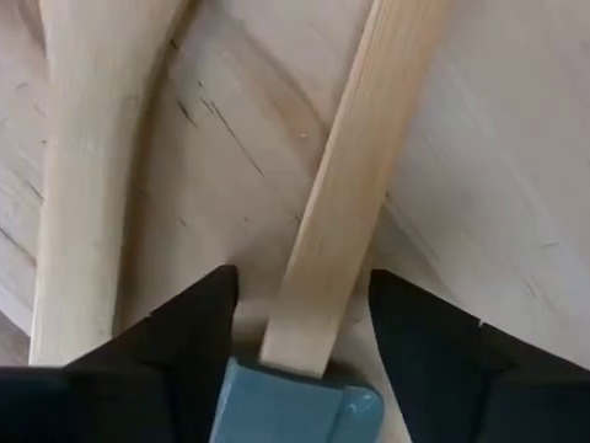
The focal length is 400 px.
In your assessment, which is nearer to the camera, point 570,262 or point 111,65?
point 111,65

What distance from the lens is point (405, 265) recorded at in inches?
3.92

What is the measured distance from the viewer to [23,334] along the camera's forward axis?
11.2 centimetres

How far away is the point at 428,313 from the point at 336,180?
0.033 m

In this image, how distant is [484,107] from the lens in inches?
3.49

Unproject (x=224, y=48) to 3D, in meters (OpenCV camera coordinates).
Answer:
(-0.016, -0.038, 0.088)

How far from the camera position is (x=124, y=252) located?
0.099 meters

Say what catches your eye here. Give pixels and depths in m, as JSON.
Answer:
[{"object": "wooden spatula handle", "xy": [344, 222], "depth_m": 0.091}]

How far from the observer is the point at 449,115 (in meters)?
0.088

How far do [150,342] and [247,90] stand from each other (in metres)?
0.058

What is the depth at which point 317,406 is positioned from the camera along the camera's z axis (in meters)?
0.095

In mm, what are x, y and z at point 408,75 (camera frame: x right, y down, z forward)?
(23, -30, 83)

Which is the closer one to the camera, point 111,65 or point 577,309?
point 111,65

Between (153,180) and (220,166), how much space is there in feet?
0.055

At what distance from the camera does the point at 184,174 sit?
0.095 meters

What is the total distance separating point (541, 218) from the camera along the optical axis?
0.335ft

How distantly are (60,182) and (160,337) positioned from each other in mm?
46
